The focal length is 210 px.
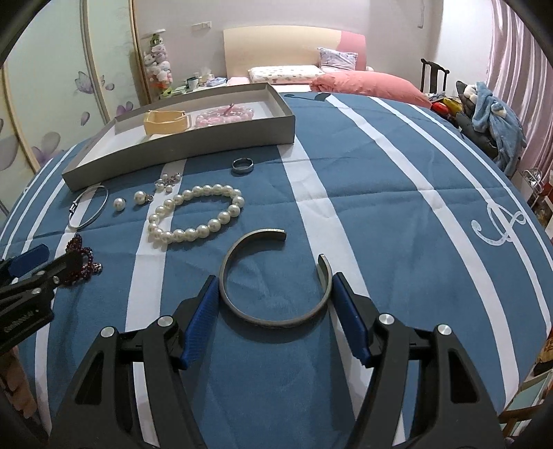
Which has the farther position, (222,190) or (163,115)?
(163,115)

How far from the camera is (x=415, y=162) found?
217 mm

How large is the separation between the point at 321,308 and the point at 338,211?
8.2cm

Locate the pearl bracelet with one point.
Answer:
(195, 214)

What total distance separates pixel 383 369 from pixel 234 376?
0.252ft

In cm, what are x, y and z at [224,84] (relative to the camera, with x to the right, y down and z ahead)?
(-47.1, -127.2, 159.9)

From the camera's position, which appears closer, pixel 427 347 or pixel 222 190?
pixel 427 347

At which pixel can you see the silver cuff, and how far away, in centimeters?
[273,276], 12.9 centimeters

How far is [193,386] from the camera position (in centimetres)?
8.4

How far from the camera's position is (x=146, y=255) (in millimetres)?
138

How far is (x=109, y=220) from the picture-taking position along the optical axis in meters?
0.163

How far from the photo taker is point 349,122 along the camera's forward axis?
0.286 meters

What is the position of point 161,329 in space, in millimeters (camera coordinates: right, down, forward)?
(-43, 40, 65)

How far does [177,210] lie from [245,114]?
0.593 feet

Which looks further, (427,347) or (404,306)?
(404,306)

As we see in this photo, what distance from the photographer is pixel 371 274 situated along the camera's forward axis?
12.7 centimetres

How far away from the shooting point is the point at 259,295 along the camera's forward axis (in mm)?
121

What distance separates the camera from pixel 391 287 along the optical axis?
11.9 centimetres

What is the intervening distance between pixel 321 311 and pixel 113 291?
14.5 cm

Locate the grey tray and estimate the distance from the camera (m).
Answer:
(179,152), 0.211 m
